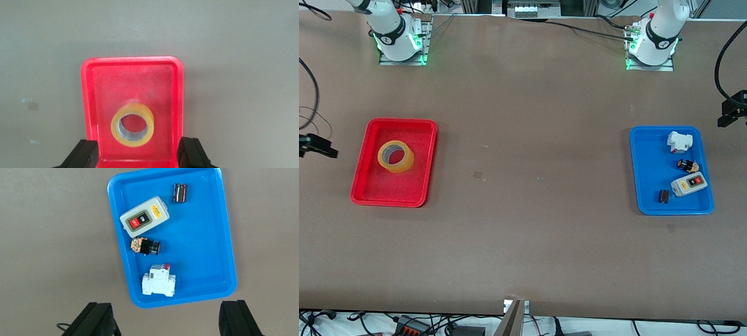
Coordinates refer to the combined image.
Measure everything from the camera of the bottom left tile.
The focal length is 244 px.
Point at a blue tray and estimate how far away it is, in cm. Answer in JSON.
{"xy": [220, 227], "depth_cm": 57.6}
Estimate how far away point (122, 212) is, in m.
0.573
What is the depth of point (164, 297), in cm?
60.0
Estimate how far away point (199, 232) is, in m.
0.596
